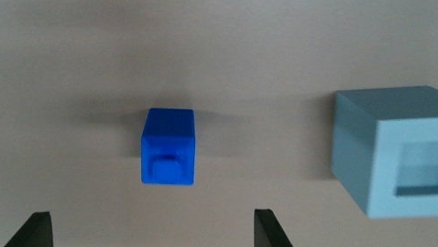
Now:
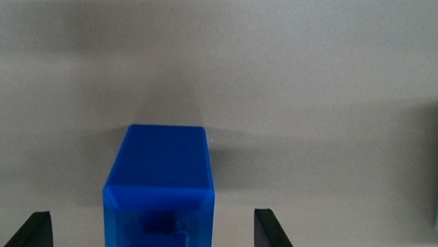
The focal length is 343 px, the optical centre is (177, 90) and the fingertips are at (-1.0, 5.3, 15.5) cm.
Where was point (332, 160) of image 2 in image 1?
[268, 129]
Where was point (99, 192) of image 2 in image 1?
[133, 147]
